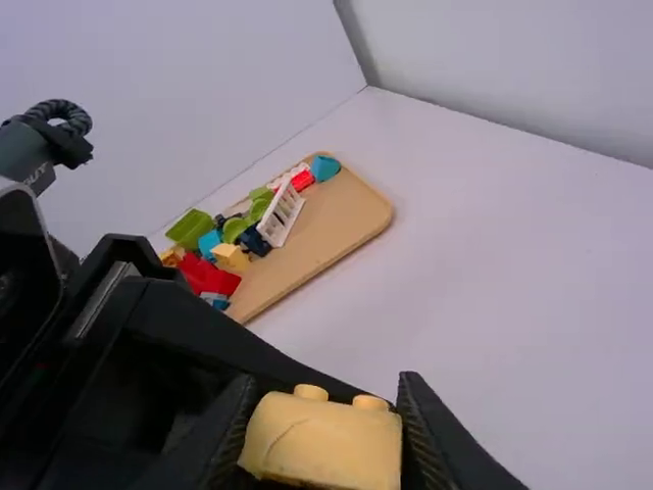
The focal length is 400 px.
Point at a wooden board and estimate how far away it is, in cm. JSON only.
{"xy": [352, 214], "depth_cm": 51.5}
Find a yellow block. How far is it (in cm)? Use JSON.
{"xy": [325, 444], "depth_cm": 8.1}
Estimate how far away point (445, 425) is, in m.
0.067
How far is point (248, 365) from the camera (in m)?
0.111
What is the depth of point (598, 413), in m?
0.249
